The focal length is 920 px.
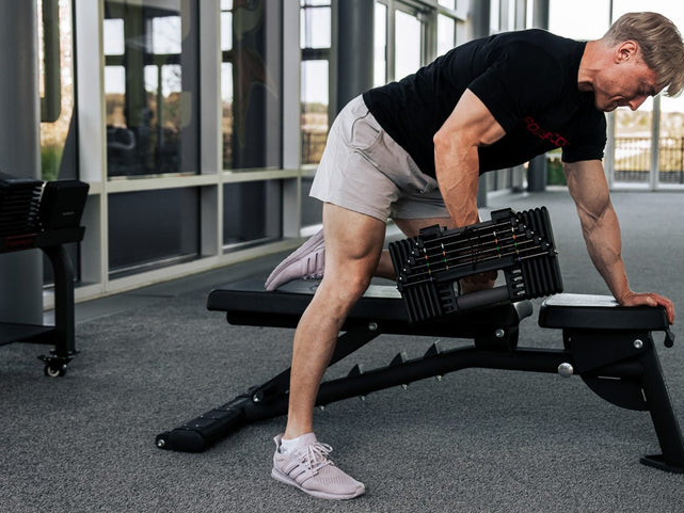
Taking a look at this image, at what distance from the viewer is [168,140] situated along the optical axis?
5474 mm

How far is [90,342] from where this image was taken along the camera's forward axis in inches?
144

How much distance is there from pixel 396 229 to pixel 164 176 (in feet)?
11.6

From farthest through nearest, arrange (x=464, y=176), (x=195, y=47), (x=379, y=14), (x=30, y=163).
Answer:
(x=379, y=14) > (x=195, y=47) > (x=30, y=163) > (x=464, y=176)

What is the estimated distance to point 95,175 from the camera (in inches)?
181

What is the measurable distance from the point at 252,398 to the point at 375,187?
0.74 meters

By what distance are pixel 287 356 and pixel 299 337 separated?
128cm

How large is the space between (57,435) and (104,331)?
1394 millimetres

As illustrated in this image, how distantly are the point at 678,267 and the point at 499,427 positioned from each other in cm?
376

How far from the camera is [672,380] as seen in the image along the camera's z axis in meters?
3.13

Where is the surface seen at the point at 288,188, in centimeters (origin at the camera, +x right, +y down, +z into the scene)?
(-40, -51, 687)

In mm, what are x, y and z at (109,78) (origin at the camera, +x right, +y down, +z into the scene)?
(-1228, -941, 4836)

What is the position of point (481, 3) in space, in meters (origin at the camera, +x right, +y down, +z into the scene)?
(1.62, -2.92, 10.60)

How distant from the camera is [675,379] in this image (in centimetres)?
315

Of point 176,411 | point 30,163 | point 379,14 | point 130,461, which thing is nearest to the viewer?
point 130,461

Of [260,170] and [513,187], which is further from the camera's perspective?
[513,187]

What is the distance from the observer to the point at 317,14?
7.21m

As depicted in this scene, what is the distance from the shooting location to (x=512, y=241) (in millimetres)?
2025

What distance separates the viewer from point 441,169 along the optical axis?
1.96 metres

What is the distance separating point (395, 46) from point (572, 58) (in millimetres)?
7019

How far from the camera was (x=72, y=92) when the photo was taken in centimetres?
457

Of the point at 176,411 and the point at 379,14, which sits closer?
the point at 176,411

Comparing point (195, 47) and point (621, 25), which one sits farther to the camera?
point (195, 47)
